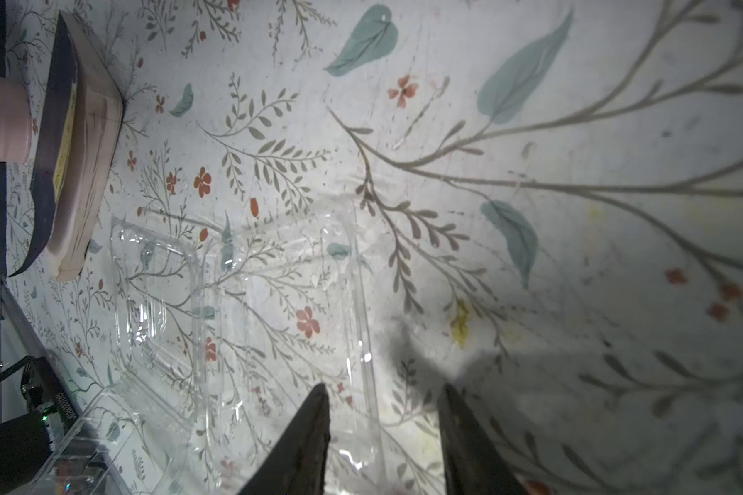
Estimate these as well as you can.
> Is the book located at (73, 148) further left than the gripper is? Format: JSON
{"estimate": true}
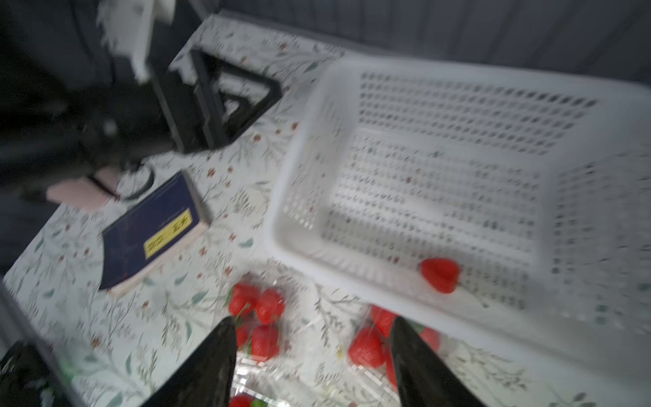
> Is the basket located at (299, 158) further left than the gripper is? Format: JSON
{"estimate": true}
